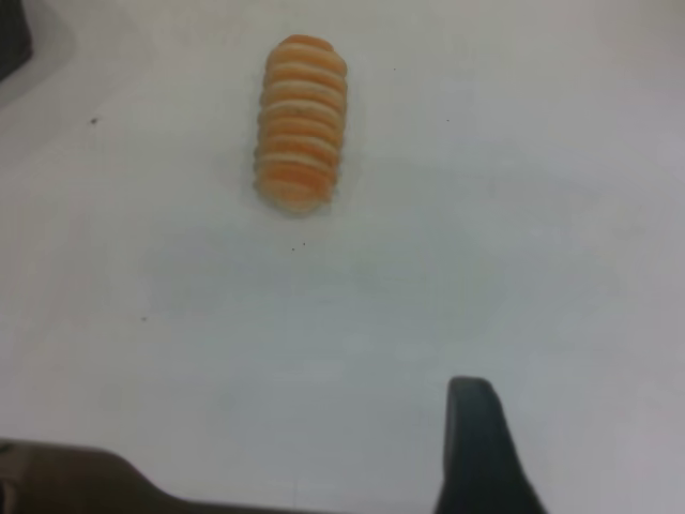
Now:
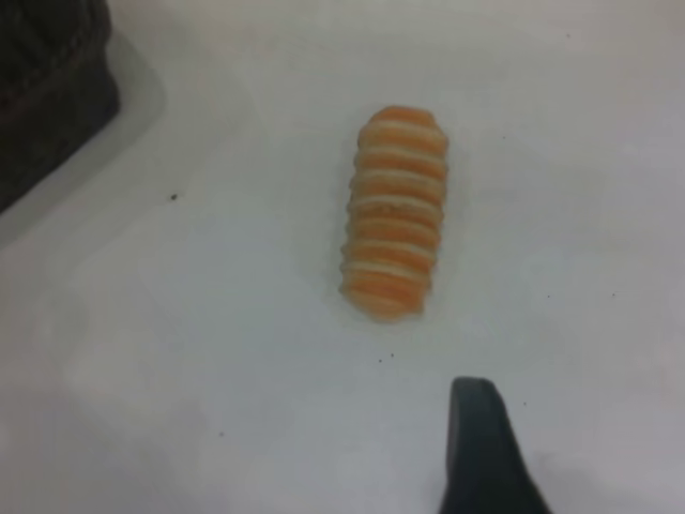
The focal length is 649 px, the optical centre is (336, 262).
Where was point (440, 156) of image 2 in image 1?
[340, 75]
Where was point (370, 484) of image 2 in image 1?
[287, 353]
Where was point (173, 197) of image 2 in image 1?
[93, 121]
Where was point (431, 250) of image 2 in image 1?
[335, 147]
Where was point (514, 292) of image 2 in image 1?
[409, 190]
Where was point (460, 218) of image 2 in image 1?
[360, 134]
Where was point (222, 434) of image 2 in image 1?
[143, 320]
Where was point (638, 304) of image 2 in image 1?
[513, 195]
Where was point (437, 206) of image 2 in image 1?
[339, 113]
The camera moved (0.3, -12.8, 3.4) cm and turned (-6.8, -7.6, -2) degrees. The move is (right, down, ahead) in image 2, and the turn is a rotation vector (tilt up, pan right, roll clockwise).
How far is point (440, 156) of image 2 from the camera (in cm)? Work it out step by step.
Match in image 1: (340, 75)
Lens distortion: small
Without the rotation = (340, 75) rotated by (6.8, 7.6, 2) degrees = (437, -13)
Shift in y = -13 - 156 = -169 px
Pixels from centre = -13 - 262 = -275 px
Depth = (focal length · move down - pixels from centre · move ahead) / shift = (649 · (-12.8) - (-275) · 3.4) / (-169) = (-8307.2 - (-935)) / (-169) = -7372.2 / (-169) = 43.6 cm
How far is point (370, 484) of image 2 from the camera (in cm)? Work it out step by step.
Match in image 1: (287, 353)
Lens distortion: small
Without the rotation = (287, 353) rotated by (6.8, 7.6, 2) degrees = (372, 275)
Shift in y = 275 - 484 = -209 px
Pixels from centre = 275 - 262 = 13 px
Depth = (focal length · move down - pixels from centre · move ahead) / shift = (649 · (-12.8) - 13 · 3.4) / (-209) = (-8307.2 - 44.2) / (-209) = -8351.4 / (-209) = 40.0 cm
